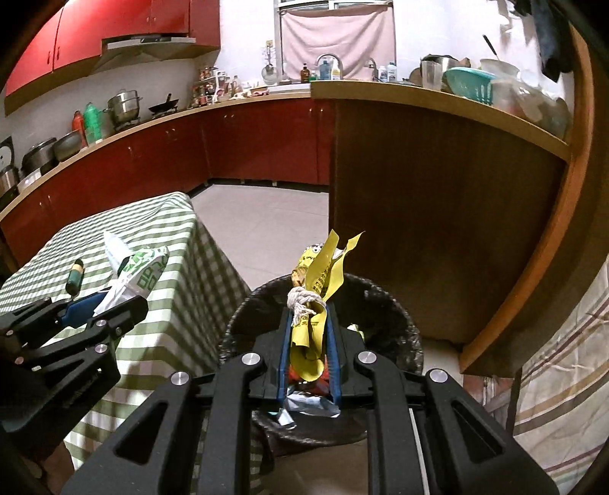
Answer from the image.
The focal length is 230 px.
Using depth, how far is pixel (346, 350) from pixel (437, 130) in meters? 0.440
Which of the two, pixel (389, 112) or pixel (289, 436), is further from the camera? pixel (389, 112)
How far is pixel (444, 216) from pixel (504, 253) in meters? 0.194
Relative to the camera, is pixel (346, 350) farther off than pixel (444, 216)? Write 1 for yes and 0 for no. 0
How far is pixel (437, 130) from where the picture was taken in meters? 0.342
